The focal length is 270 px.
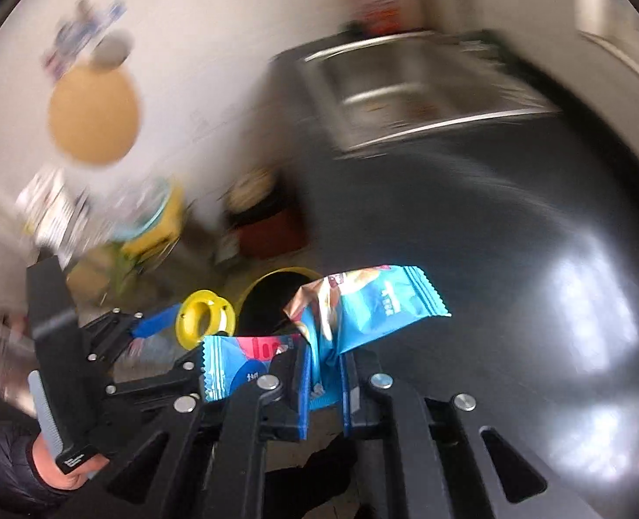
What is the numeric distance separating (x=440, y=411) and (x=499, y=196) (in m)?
0.27

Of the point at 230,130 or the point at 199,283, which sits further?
the point at 199,283

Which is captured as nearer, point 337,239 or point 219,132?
point 337,239

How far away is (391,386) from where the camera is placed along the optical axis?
0.237 feet

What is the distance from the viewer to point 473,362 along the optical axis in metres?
0.18

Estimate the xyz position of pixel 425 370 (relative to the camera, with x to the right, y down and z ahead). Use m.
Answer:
(0.088, 0.092, 0.197)

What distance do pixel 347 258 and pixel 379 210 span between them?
0.215 feet

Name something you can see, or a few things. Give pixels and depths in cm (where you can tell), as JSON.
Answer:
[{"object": "yellow box", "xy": [157, 227], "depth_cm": 87.6}, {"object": "ring", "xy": [203, 317]}, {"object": "black counter", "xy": [519, 263], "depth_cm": 20.6}, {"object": "bin", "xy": [270, 302], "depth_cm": 68.3}, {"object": "steel sink", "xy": [410, 96], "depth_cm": 63.8}]

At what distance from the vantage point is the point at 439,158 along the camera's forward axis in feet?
0.96

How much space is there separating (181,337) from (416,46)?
79.6cm

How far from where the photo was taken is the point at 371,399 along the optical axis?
0.234ft

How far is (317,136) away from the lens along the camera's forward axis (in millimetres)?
385

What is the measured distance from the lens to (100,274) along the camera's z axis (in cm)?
98.2

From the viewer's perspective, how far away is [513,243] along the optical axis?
0.22m

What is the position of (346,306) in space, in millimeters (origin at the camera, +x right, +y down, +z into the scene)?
(10, 18, 103)

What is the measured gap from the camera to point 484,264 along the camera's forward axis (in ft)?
0.72

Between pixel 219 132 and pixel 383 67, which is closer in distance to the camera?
pixel 383 67

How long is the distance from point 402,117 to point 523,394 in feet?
2.27
